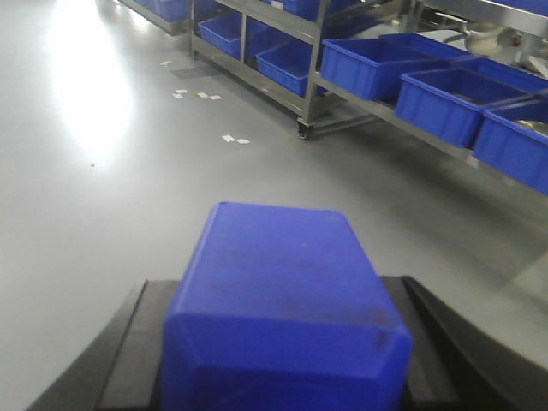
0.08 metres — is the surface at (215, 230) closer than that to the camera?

no

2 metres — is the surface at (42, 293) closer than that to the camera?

yes

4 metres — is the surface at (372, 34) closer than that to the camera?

yes

